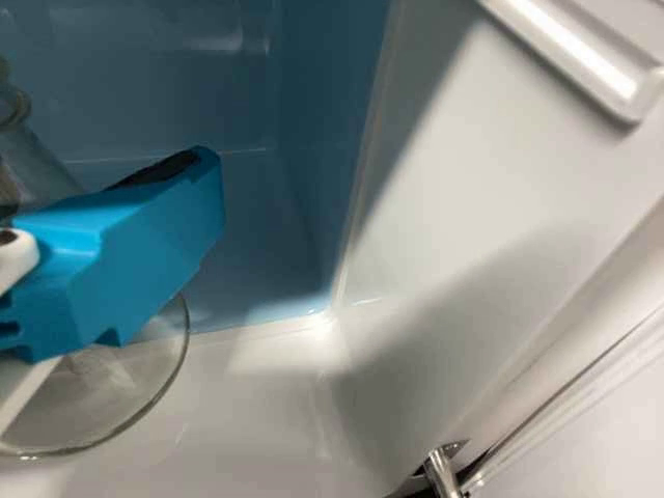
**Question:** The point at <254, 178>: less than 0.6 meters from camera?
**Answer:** Yes.

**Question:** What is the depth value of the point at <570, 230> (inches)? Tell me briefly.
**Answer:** The point at <570, 230> sits 2.9 inches from the camera.

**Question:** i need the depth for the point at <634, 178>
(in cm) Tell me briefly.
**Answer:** The range from the camera to the point at <634, 178> is 6.2 centimeters.

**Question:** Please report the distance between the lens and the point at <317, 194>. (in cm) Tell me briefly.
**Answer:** Seen from the camera, the point at <317, 194> lies at a depth of 21.4 centimeters.

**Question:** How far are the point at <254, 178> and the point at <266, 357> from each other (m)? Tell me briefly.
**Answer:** As the crow flies, the point at <254, 178> to the point at <266, 357> is 0.116 meters.

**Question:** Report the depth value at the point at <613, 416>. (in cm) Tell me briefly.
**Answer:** Looking through the camera, the point at <613, 416> is about 9.1 centimeters away.

